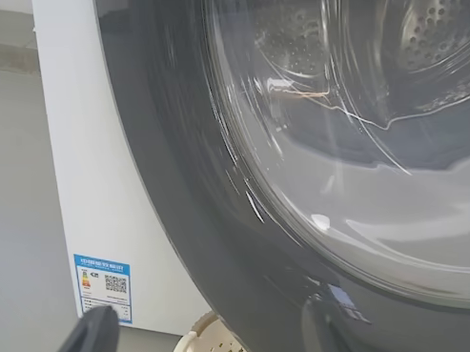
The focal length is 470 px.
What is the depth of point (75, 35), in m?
0.371
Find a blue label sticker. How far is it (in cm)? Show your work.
Pixel: (105, 288)
Edges: (76, 291), (130, 287)
Apparent size = sqrt((130 - 76)^2 + (291 - 287)^2) = 54 px
Actual size ≈ 6.7 cm
Distance = focal length * actual size / apparent size = 470 * 6.7 / 54 = 58.3 cm
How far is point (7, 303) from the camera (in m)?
0.616
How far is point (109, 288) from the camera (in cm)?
55.2
